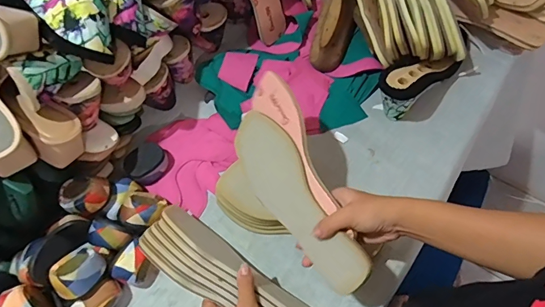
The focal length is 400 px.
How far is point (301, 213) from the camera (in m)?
0.480
